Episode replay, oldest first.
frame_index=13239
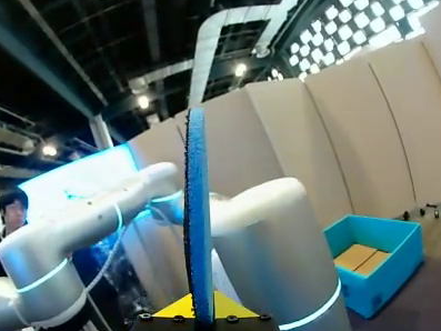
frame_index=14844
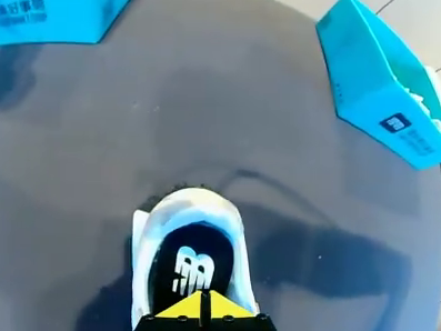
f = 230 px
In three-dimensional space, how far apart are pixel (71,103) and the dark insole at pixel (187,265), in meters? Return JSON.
{"result_m": 0.24}
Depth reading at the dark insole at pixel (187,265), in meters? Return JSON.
{"result_m": 0.15}
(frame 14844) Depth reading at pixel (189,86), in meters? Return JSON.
{"result_m": 0.30}
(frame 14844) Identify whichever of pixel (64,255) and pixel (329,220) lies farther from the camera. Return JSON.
{"result": "pixel (329,220)"}
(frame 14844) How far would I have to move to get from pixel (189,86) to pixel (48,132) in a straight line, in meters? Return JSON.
{"result_m": 0.19}
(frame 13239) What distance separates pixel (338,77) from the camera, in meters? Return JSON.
{"result_m": 2.12}
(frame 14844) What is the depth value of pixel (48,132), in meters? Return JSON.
{"result_m": 0.22}
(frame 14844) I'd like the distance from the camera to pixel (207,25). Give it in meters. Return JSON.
{"result_m": 0.35}
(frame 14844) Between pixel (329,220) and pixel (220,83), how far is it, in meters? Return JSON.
{"result_m": 0.25}
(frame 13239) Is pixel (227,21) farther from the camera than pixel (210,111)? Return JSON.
{"result": true}
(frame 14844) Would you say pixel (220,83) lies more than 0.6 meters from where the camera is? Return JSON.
{"result": false}
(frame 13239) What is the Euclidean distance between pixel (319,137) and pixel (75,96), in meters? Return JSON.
{"result_m": 4.86}
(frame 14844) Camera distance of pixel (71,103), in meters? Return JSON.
{"result_m": 0.24}
